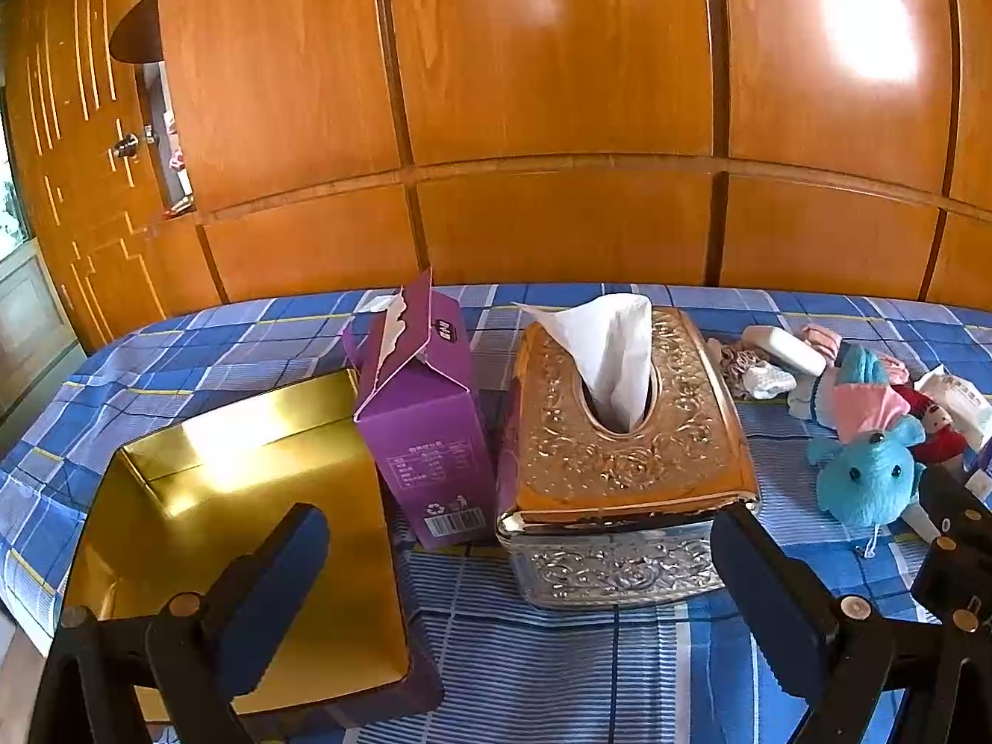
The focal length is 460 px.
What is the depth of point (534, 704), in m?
0.19
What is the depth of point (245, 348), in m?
0.53
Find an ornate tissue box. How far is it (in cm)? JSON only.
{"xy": [624, 448], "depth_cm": 19.9}
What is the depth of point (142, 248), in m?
1.03
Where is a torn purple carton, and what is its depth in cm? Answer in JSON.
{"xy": [422, 426], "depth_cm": 22.2}
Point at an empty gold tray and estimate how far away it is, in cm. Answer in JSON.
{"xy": [239, 508], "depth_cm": 32.1}
